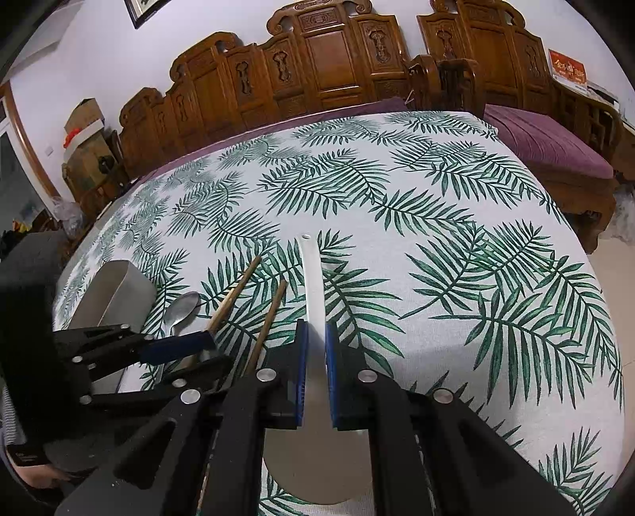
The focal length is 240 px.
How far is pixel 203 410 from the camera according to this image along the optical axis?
0.201ft

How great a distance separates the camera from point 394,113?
45.5cm

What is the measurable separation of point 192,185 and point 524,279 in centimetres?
59.0

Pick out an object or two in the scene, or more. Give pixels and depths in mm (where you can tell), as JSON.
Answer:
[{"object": "purple-cushioned bench", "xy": [548, 147]}, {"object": "white rice spoon", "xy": [312, 274], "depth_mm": 137}]

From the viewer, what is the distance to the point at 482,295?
153 mm

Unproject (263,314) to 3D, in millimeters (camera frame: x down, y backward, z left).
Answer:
(39, -199, 44)

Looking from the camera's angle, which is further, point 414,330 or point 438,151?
point 438,151

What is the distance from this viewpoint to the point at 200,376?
13.4 centimetres

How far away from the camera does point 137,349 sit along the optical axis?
133 mm

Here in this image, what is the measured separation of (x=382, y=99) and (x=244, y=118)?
0.72 metres

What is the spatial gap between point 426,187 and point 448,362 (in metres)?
0.20

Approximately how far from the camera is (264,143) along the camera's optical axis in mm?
507

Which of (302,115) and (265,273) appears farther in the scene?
(302,115)

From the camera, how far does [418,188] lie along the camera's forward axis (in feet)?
0.83

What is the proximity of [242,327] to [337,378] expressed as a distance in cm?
13.6

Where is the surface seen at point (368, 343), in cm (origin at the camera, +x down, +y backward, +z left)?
(5.2, -15.9, -3.6)

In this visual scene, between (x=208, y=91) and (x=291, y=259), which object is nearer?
(x=291, y=259)

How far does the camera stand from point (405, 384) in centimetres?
13.4
